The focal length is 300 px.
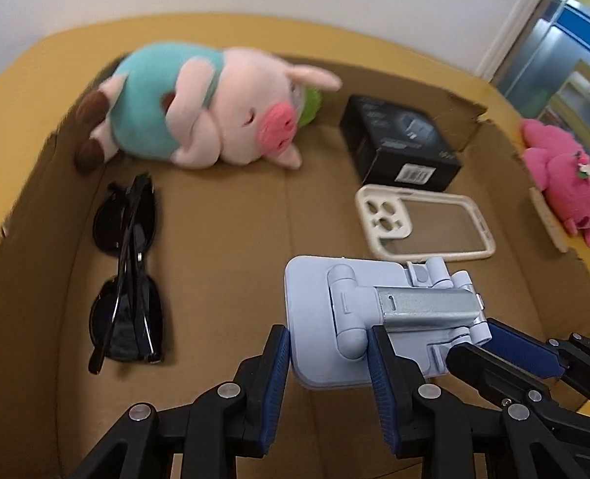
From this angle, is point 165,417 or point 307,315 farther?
point 307,315

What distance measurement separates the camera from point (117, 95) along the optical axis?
165 mm

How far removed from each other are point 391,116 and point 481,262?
0.175m

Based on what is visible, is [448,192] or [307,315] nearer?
[307,315]

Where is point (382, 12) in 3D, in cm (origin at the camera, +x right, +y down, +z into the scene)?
(20.7, -60.1, 59.7)

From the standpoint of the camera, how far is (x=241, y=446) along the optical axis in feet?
0.210

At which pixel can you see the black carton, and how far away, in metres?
(398,142), 0.252 metres

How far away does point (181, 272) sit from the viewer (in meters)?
0.194

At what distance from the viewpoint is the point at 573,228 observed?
336 mm

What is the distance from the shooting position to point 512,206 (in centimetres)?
28.0

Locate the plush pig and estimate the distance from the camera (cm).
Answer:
(214, 118), 20.6 cm

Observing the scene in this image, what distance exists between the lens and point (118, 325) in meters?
0.150

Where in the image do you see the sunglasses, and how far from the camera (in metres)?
[129, 270], 0.162 metres

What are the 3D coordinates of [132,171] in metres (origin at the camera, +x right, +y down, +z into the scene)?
(-0.143, -0.060, 0.231)

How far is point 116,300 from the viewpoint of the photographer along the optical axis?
145 mm

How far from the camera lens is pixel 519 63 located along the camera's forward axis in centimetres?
65.2

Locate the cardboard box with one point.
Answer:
(62, 407)

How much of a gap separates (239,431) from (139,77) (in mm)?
218

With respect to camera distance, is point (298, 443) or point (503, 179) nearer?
point (298, 443)

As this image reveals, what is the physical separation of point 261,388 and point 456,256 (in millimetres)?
231

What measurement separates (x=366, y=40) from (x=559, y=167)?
20.70 inches
